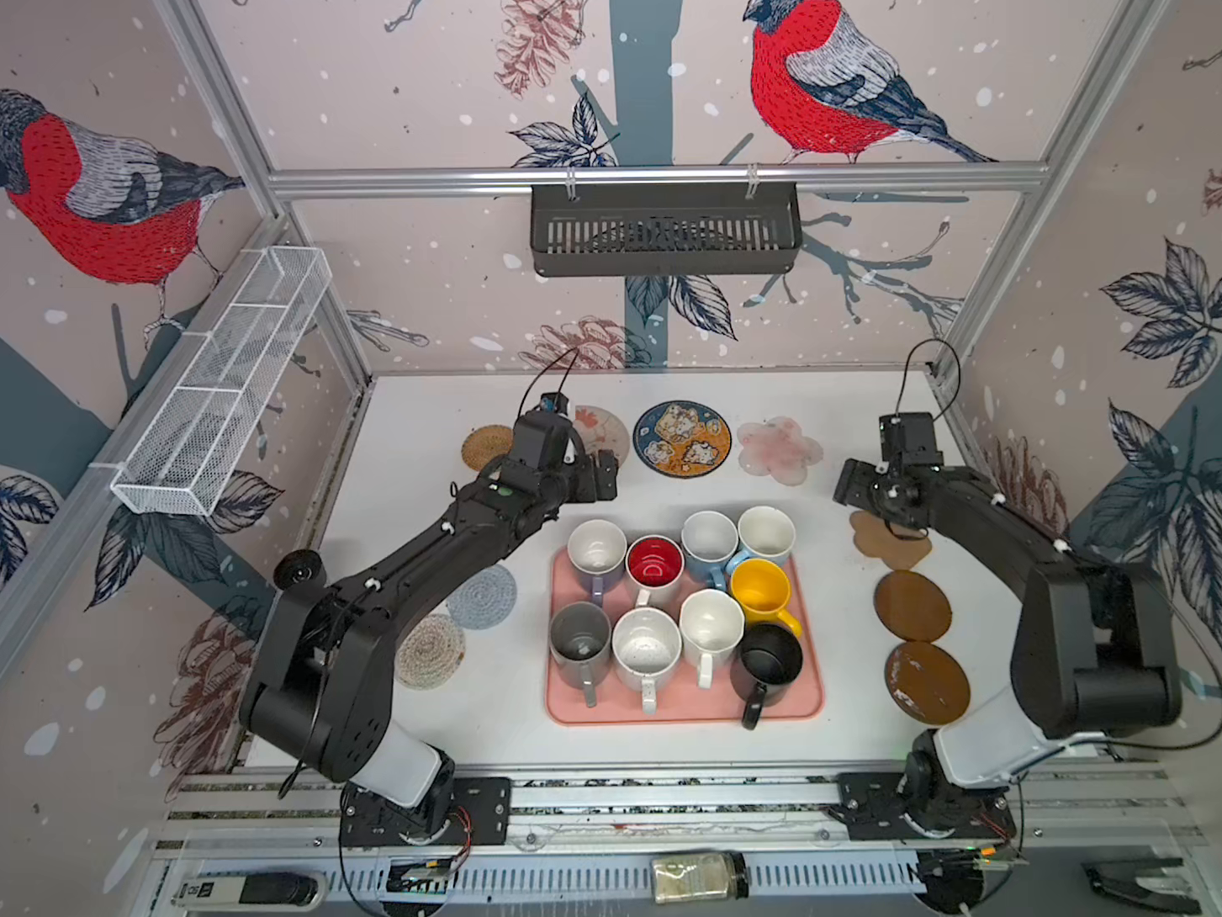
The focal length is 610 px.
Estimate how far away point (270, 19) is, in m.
0.798
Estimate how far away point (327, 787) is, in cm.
77.8
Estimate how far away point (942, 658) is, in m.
0.861
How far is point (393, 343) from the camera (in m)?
1.229
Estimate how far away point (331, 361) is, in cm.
119.2
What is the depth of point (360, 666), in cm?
43.6
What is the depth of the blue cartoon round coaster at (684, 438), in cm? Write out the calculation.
Opposite edges: (634, 438), (733, 438)
True span ≈ 18.3 cm
Span in pixels = 733 - 634 = 99 px
Distance from the camera = focal length × true span / span in pixels = 610 × 18.3 / 99 = 112.8 cm
